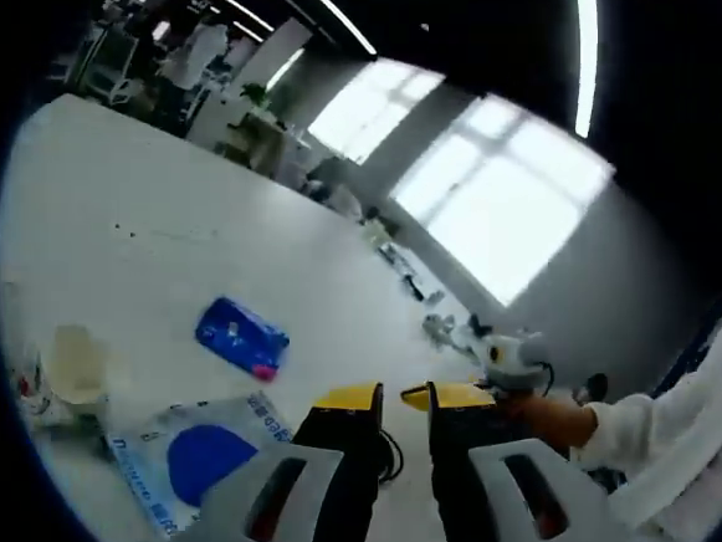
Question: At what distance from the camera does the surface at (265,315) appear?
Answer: approximately 0.43 m

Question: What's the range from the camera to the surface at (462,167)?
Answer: approximately 2.42 m

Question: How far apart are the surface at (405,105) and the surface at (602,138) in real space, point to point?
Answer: approximately 2.44 m

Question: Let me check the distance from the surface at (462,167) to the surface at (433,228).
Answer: approximately 0.73 m

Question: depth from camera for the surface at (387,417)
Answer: approximately 0.41 m

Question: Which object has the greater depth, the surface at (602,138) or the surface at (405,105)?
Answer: the surface at (405,105)

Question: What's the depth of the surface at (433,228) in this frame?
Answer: approximately 2.51 m

